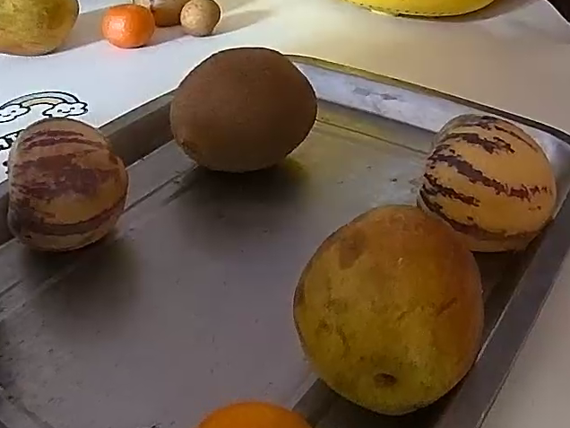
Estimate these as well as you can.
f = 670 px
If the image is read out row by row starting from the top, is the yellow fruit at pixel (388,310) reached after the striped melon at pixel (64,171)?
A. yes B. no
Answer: A
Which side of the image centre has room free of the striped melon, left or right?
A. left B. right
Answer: B
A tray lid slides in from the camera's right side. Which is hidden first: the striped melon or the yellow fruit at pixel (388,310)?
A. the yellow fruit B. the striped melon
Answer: A
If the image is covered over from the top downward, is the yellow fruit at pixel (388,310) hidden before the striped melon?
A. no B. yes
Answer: A
